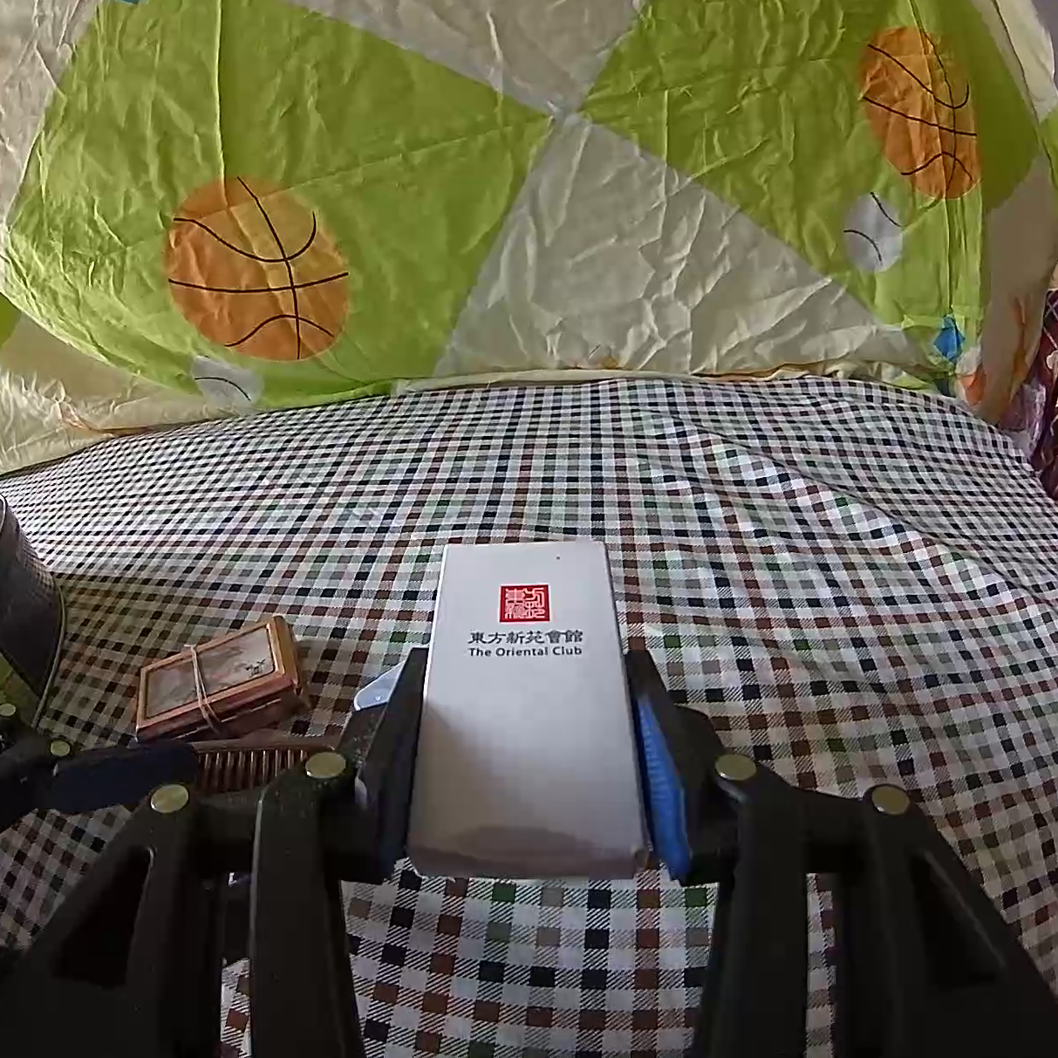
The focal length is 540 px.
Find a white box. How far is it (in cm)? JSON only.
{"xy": [527, 780], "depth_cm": 8.7}
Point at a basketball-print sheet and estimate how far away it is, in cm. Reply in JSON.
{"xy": [144, 174], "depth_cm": 26.8}
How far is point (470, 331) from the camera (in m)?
0.383
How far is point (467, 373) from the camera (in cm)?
40.9
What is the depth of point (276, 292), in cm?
34.7
